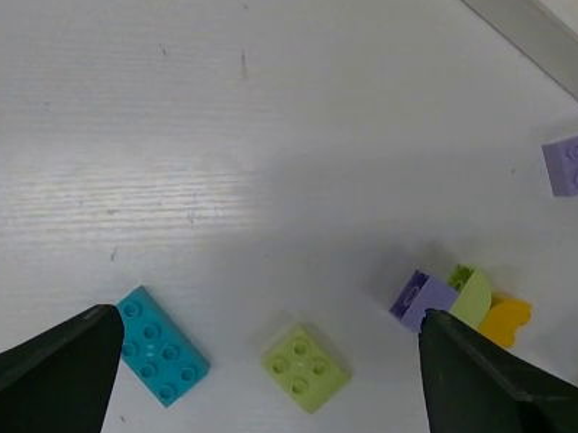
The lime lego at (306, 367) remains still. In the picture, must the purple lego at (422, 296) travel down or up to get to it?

Down

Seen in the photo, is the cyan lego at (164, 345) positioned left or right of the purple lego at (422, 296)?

Left

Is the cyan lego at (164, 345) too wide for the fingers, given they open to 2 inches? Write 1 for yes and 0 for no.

0

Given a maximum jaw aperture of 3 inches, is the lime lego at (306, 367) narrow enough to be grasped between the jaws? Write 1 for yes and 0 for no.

1

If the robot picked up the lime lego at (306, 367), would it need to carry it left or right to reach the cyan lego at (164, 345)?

Left

